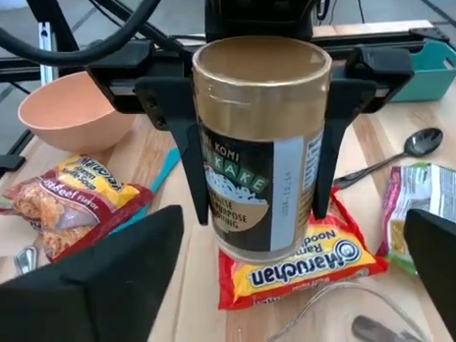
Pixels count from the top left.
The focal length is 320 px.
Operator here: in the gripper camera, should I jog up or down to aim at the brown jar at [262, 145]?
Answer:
up
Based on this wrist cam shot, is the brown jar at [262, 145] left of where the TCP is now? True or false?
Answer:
True.
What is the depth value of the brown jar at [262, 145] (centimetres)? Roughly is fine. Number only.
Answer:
13
